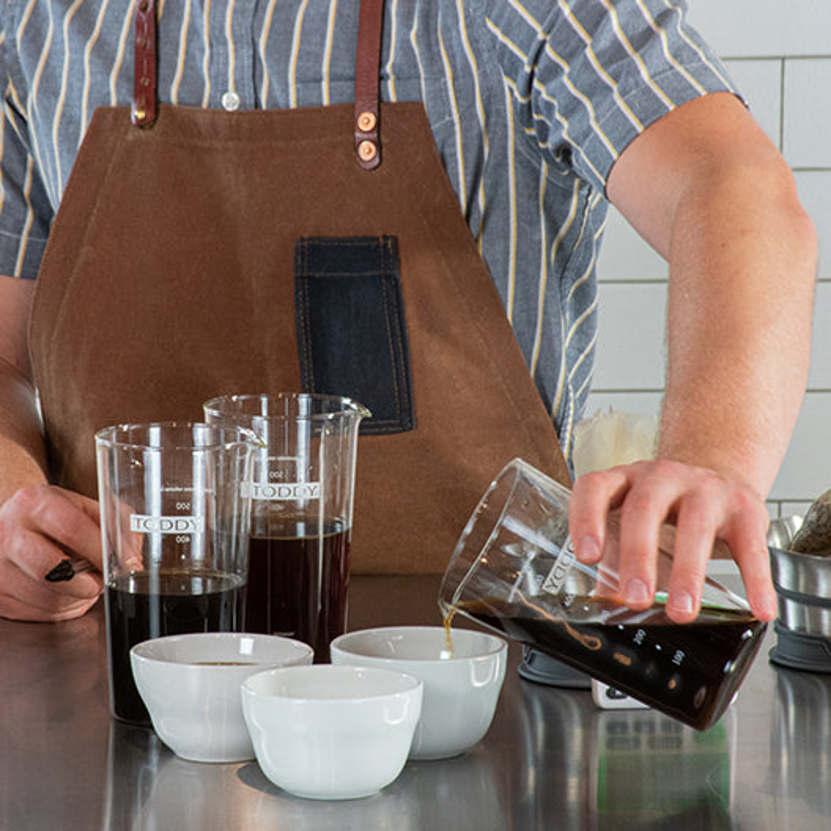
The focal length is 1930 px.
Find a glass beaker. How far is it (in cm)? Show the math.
Location: (590, 608)
Edge pixels: (465, 529), (738, 683)
Apparent size = sqrt((738 - 465)^2 + (683 - 529)^2) = 313 px
Real size: about 16.8 cm
Distance from the camera = focal length * real size / apparent size = 1930 * 16.8 / 313 = 103.6 cm
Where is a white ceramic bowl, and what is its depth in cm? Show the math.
Location: (206, 688)
Edge pixels: (151, 718), (298, 641)
Apparent size = sqrt((298 - 151)^2 + (718 - 641)^2) = 166 px
Real size: about 8.8 cm
Distance from the camera = focal length * real size / apparent size = 1930 * 8.8 / 166 = 102.3 cm
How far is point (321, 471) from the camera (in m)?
1.147
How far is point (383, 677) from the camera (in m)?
1.017
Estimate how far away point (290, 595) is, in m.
1.148
